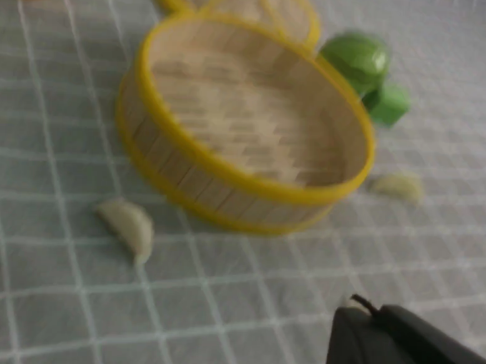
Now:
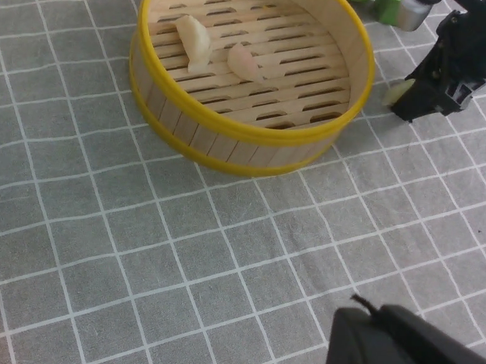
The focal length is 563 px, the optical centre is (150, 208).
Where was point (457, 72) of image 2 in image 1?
moved
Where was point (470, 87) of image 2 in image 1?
moved
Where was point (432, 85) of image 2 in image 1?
moved
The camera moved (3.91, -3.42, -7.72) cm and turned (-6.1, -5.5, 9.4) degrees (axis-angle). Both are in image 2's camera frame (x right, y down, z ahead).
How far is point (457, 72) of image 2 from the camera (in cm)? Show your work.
Match in image 1: it moved, so can't triangulate
Depth ≈ 51.8 cm
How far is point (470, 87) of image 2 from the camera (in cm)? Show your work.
Match in image 1: it moved, so can't triangulate
Depth ≈ 52.7 cm
